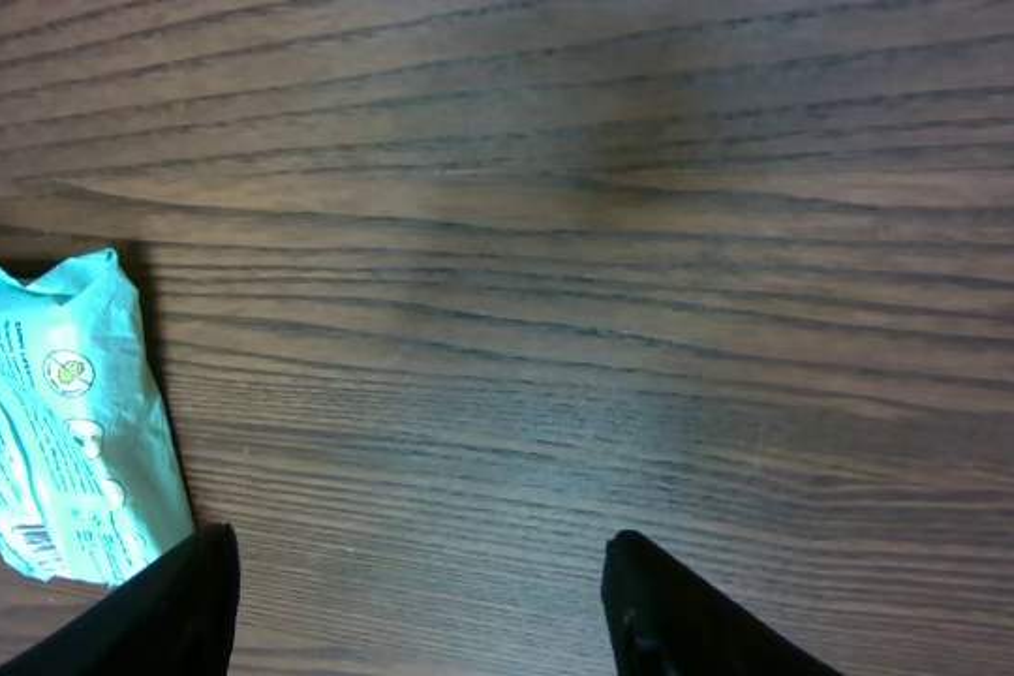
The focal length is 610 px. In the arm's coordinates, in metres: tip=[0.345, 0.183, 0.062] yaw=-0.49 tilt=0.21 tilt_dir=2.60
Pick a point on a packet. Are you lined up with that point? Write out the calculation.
Packet: pixel (29, 348)
Where the gripper would land: (484, 365)
Offset right in the image ≈ -0.115 m
Offset up in the image ≈ 0.005 m
Image right, in the arm's axes = (cos(yaw), sin(yaw)) = (cos(-0.49), sin(-0.49)) = (0.882, -0.471)
Image up, in the arm's axes = (-sin(yaw), cos(yaw)) = (0.471, 0.882)
Move = offset right × image right + offset up × image up = -0.115 × (0.882, -0.471) + 0.005 × (0.471, 0.882) = (-0.099, 0.059) m
New position = tip + move = (0.345, 0.183) + (-0.099, 0.059) = (0.246, 0.242) m
Length of the move = √((-0.099)² + 0.059²) = 0.115 m
Lined up (within 0.02 m)? 0.115 ≥ 0.02, so no
